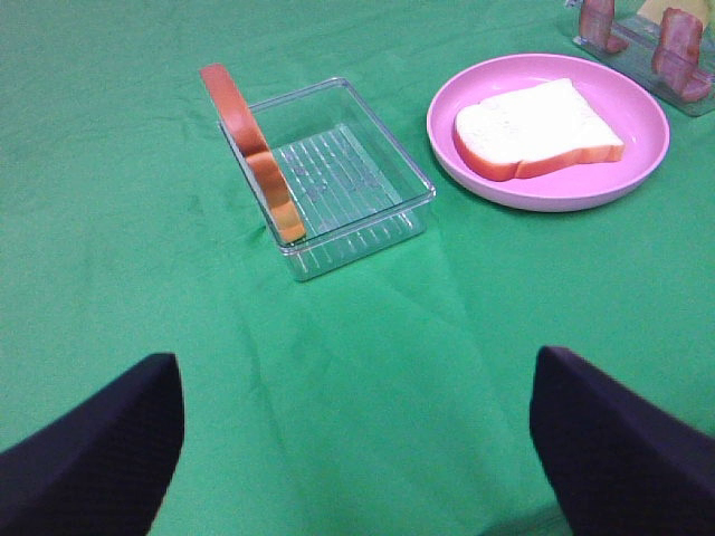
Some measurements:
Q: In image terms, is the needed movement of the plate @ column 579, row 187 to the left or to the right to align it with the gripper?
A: left
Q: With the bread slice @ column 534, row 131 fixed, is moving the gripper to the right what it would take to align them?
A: yep
